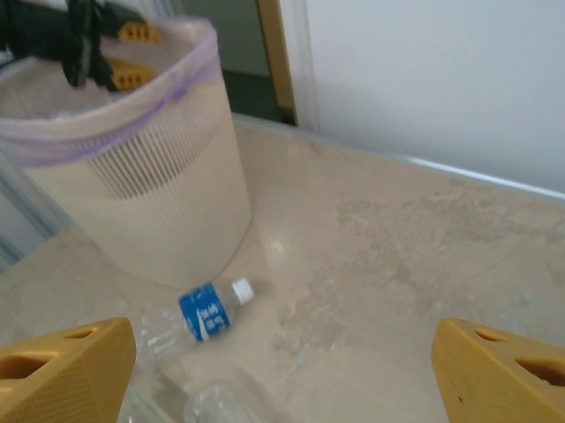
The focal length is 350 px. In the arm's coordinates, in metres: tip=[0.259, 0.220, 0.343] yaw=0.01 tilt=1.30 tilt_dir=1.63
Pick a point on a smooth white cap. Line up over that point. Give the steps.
Smooth white cap: pixel (242, 286)
Spot straight below the gripper: below the picture
Error right in the picture ≈ -0.101 m
Error up in the picture ≈ 0.221 m
Picture right, in the arm's axes = (cos(yaw), sin(yaw)) = (cos(0.01), sin(0.01)) = (1.000, 0.010)
Picture up, in the arm's axes = (-sin(yaw), cos(yaw)) = (-0.010, 1.000)
Move = error right · picture right + error up · picture up = -0.101 · (1.000, 0.010) + 0.221 · (-0.010, 1.000) = (-0.103, 0.220) m
Target = tip + move = (0.259, 0.220) + (-0.103, 0.220) = (0.156, 0.440) m
Distance to move = √((-0.103)² + 0.220²) = 0.243 m
Lined up before the move (within 0.02 m)? 0.243 ≥ 0.02, so no
